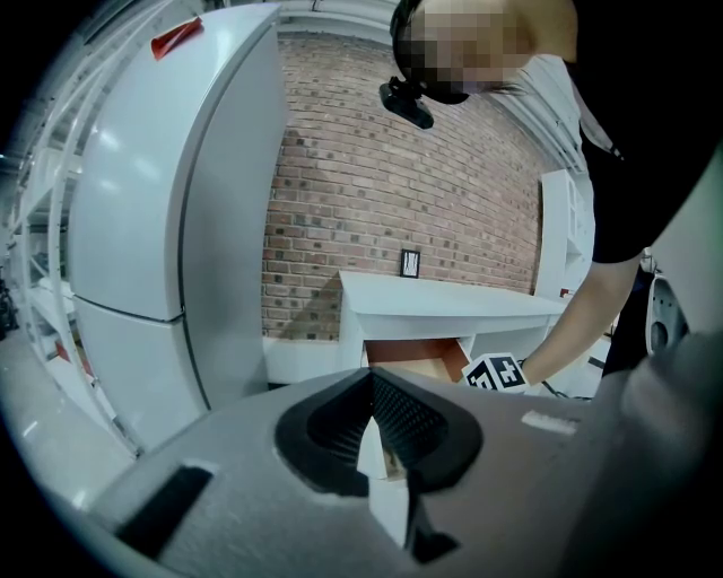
Give the 3D distance separating the spot at pixel <498, 206> and the brick wall at <385, 192>.

Approx. 91.3 cm

Give the 3D distance separating the spot at pixel <493, 186> and the spot at pixel <403, 333>.

Approx. 134.2 cm

Give the 3D distance separating the spot at pixel <235, 237> and the spot at pixel <337, 195>.

Approx. 52.2 cm

Give the 3D distance separating the spot at pixel <237, 290> and the spot at pixel <249, 325>.

Approx. 18.5 cm

Tell me the distance from the viewpoint to the brick wall at <385, 192>.

Approx. 83.0 cm

